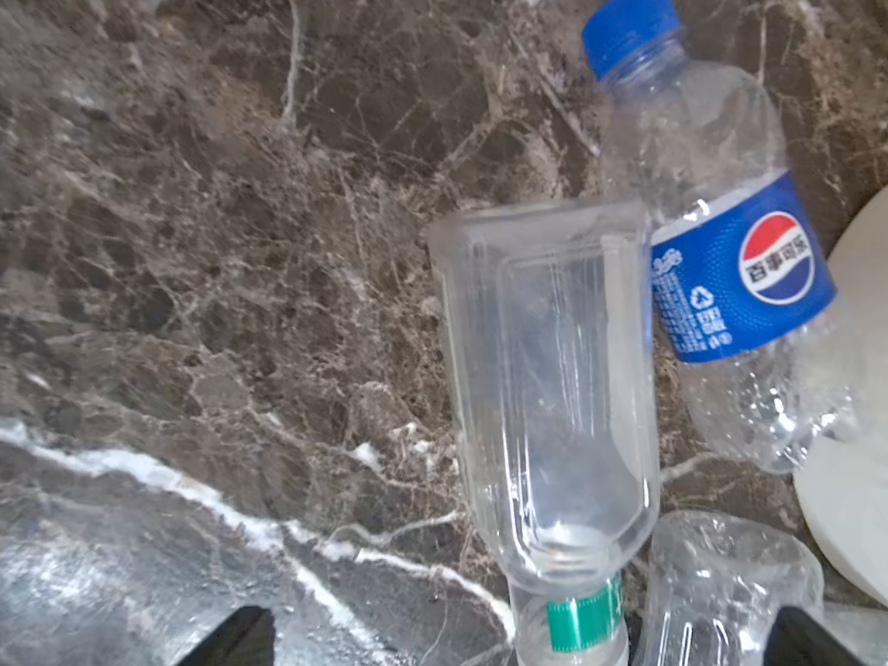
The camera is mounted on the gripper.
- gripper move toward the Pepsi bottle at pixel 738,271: right 0.070 meters, up 0.034 meters and forward 0.090 meters
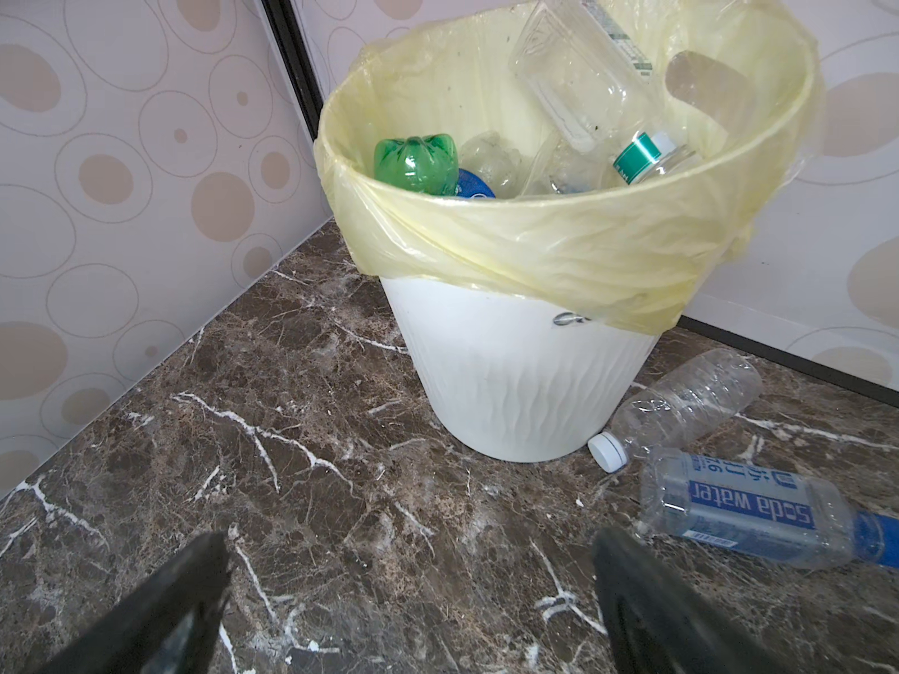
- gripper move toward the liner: right 0.057 meters, up 0.047 meters and forward 0.095 meters
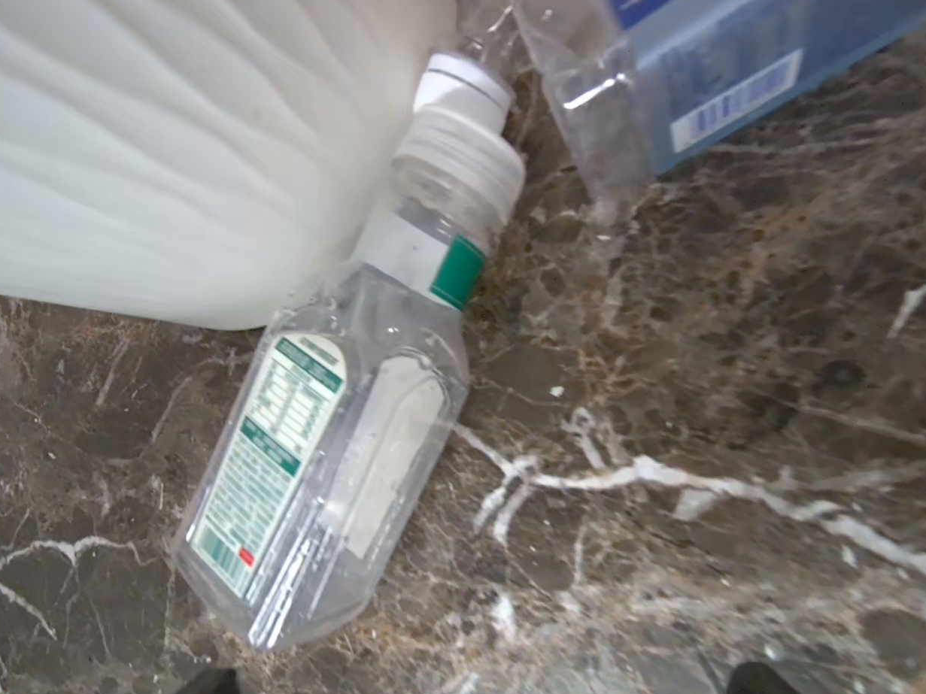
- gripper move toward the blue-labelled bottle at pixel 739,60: right 0.064 meters, up 0.102 meters and forward 0.082 meters
